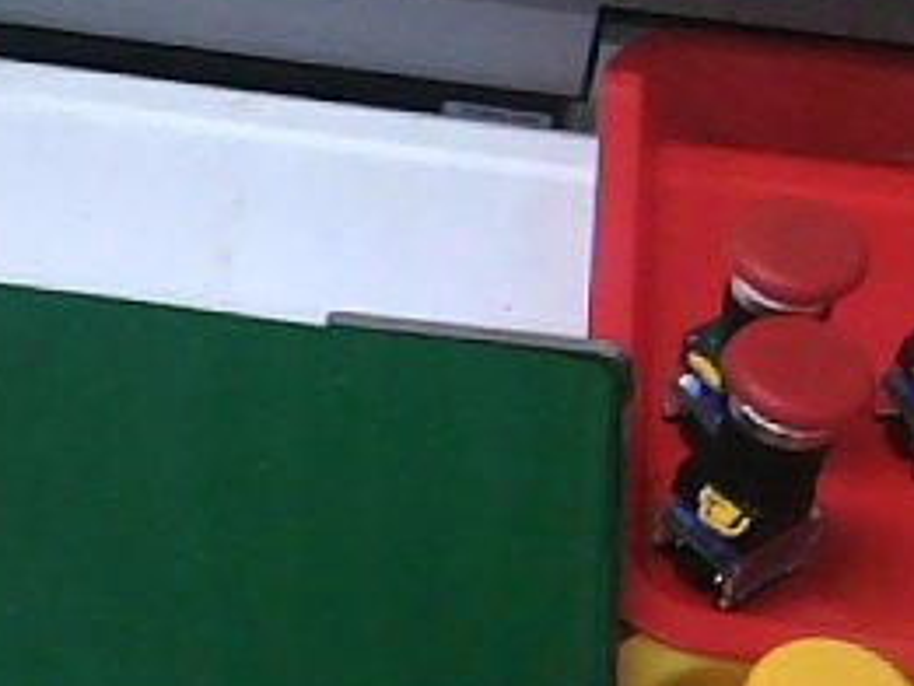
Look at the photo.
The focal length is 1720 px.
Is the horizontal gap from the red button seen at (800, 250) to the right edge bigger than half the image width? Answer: no
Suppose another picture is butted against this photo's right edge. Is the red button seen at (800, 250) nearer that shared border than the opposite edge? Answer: yes
